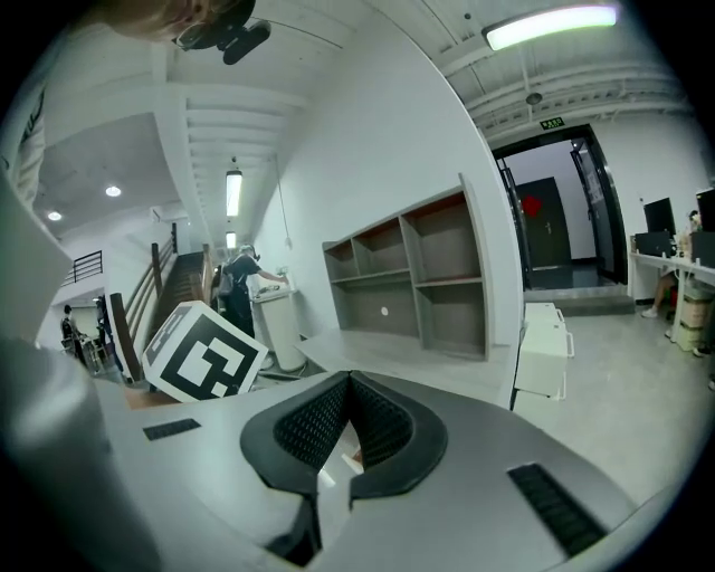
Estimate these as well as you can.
How much distance separates the camera from the spot at pixel (331, 250)?
A. 107.6 cm B. 200.8 cm
Answer: A
Which sits closer to the camera, the spot at pixel (251, 228) or the spot at pixel (354, 317), in this frame?
A. the spot at pixel (354, 317) B. the spot at pixel (251, 228)
Answer: A
For this image, is the camera closer to the spot at pixel (400, 242) or not, when compared with the spot at pixel (311, 344)?
A. No B. Yes
Answer: B
Distance of the spot at pixel (239, 158) from the lens?
A. 154.2 cm B. 108.6 cm
Answer: A
Depth of the spot at pixel (244, 206) from the viewer?
A. 145.0 cm B. 256.9 cm
Answer: B
